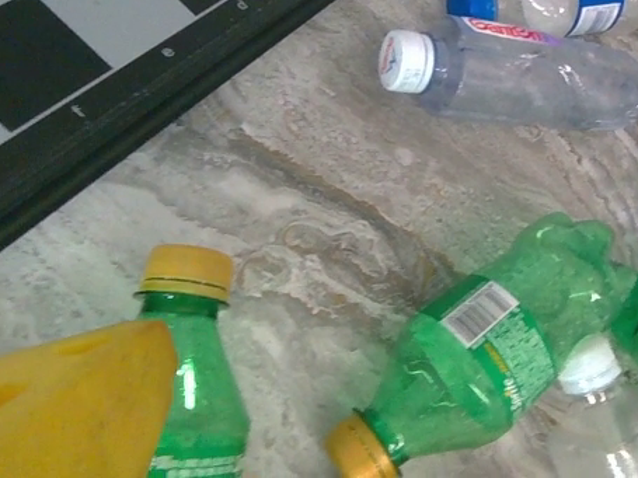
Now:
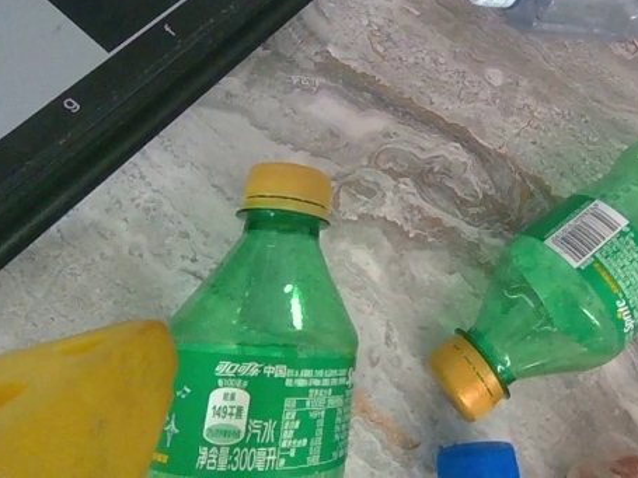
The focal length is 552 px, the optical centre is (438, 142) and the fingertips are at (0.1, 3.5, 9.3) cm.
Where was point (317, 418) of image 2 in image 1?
out of view
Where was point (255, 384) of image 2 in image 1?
out of view
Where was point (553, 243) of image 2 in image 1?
[448, 323]
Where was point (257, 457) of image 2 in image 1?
out of view
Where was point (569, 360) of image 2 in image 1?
[464, 437]
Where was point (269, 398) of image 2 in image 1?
out of view
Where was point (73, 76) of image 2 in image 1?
out of view
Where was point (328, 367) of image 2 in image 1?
[216, 456]
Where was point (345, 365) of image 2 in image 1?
[234, 452]
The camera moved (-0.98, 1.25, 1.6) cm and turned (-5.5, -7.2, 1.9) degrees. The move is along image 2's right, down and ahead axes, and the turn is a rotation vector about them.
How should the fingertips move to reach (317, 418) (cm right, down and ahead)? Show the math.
In image 1: out of view, so can't triangulate
Depth ~ 15.8 cm
Right of the camera = (x - centre x) * depth / focal length = (317 - 438) * 15.8 / 552 = -3.5 cm
Down from the camera = (y - centre y) * depth / focal length = (418 - 142) * 15.8 / 552 = 7.9 cm
Offset = (right, down, depth) - fingertips = (-3.5, 7.9, 15.8) - (0.1, 3.5, 9.3) = (-3.6, 4.4, 6.5) cm
Between the fingers? no
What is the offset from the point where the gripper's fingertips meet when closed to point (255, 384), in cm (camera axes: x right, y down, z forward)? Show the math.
In image 1: out of view, so can't triangulate
Depth ~ 15.2 cm
Right of the camera = (x - centre x) * depth / focal length = (255 - 438) * 15.2 / 552 = -5.0 cm
Down from the camera = (y - centre y) * depth / focal length = (384 - 142) * 15.2 / 552 = 6.7 cm
Offset = (right, down, depth) - fingertips = (-5.0, 6.7, 15.2) - (0.1, 3.5, 9.3) = (-5.1, 3.2, 5.9) cm
Between the fingers? no
